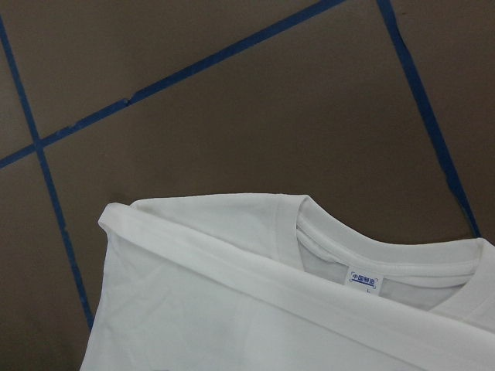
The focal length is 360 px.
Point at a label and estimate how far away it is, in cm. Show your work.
Pixel: (366, 281)
Endpoints: (347, 275), (381, 286)
Span in pixels = √((381 − 347)² + (286 − 275)²) = 36 px
Actual span ≈ 3.0 cm
Distance = focal length × actual span / span in pixels = 360 × 3.0 / 36 = 30.0 cm
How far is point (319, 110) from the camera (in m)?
0.326
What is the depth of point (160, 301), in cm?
36.3
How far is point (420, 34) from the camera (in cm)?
30.3
